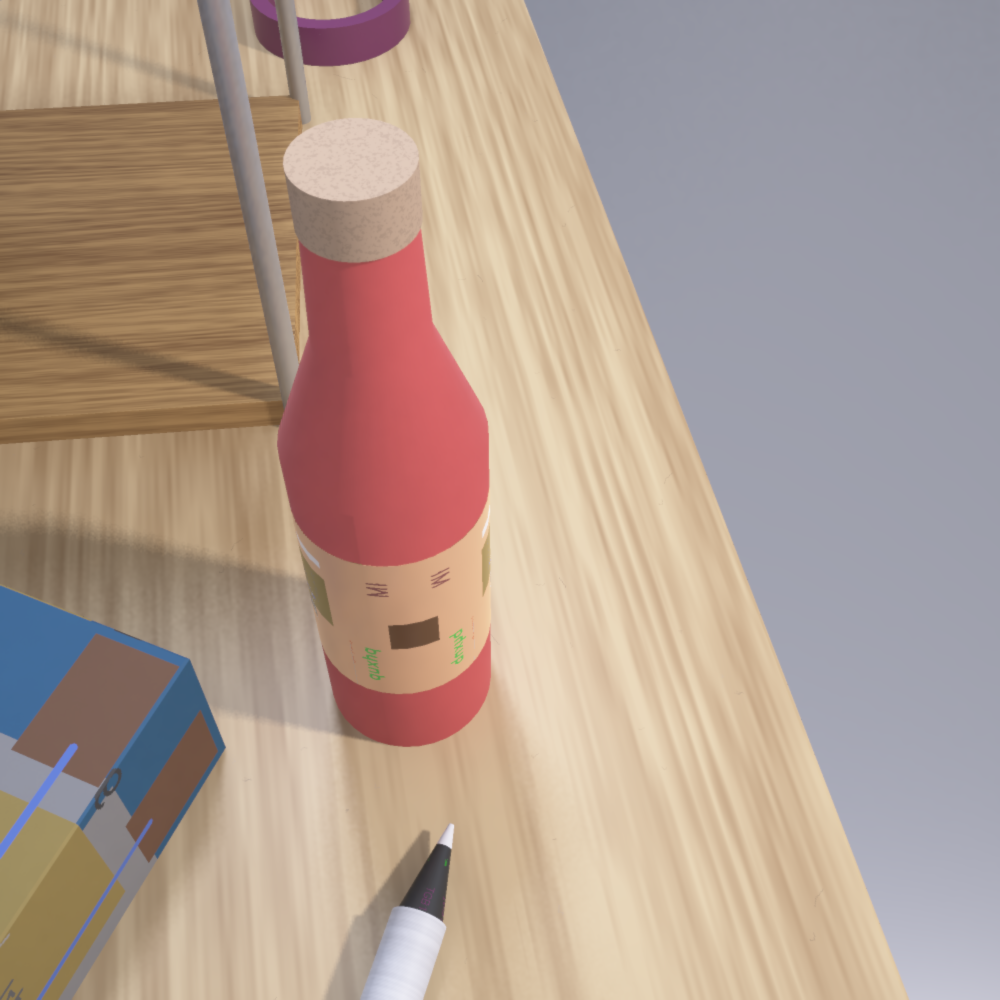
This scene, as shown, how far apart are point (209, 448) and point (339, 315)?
0.817 feet

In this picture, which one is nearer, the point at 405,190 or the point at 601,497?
the point at 405,190

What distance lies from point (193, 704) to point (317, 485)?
11.3 cm

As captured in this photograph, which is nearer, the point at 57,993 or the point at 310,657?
the point at 57,993

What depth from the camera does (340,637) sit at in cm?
37.7

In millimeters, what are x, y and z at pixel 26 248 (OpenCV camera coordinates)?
(-228, -121, 568)

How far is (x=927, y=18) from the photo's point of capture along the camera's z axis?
7.532 feet

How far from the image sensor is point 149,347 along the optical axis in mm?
527

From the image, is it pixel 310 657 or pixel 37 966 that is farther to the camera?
pixel 310 657

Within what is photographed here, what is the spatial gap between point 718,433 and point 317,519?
136.8 cm

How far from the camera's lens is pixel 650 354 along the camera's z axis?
54.7 cm

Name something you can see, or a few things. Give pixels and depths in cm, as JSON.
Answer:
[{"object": "bottle", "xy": [384, 448], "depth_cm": 30.5}]

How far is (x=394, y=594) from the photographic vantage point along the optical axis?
34.7cm

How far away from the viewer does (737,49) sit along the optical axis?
2.229 m

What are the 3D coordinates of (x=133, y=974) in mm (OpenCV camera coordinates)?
(-117, 152, 378)

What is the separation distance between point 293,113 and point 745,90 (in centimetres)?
169.8

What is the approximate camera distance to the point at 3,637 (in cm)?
37.9

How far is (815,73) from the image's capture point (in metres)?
2.181
